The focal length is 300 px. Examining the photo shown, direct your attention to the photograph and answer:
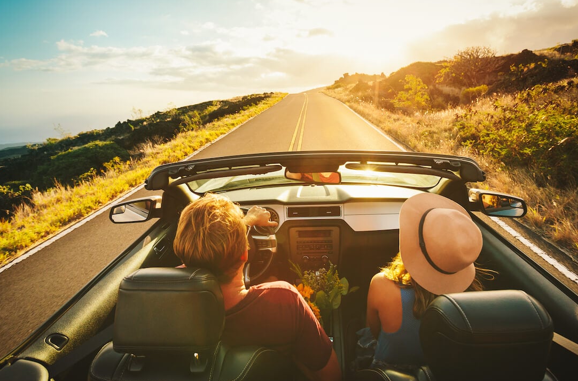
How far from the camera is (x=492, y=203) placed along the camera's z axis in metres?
2.43

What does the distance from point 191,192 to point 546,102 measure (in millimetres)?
13200

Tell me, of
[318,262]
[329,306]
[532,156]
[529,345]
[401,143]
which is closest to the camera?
[529,345]

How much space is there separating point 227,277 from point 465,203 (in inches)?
81.5

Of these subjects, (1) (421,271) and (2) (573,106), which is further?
(2) (573,106)

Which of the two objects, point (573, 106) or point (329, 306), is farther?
point (573, 106)

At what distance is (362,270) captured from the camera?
11.4 feet

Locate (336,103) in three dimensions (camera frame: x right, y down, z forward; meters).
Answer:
(5.68, -10.39, 36.01)

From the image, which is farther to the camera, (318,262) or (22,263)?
(22,263)

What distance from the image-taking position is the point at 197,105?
182ft

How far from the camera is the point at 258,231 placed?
2883 millimetres

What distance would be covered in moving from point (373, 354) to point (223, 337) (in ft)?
4.06

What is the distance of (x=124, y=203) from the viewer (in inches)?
116

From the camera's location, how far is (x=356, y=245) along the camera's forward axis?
3357 millimetres

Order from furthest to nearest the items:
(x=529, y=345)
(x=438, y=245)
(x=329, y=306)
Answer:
1. (x=329, y=306)
2. (x=438, y=245)
3. (x=529, y=345)

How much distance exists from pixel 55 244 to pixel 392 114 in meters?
19.4

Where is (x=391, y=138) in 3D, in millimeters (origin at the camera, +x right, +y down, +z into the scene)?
(4562, -2331, 13346)

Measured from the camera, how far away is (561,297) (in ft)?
6.06

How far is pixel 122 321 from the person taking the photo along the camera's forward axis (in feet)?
4.28

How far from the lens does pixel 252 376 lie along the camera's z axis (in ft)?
4.38

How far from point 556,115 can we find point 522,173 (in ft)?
7.49

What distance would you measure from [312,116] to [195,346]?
77.0ft

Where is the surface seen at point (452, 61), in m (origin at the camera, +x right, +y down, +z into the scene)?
(15.69, -12.36, 28.55)
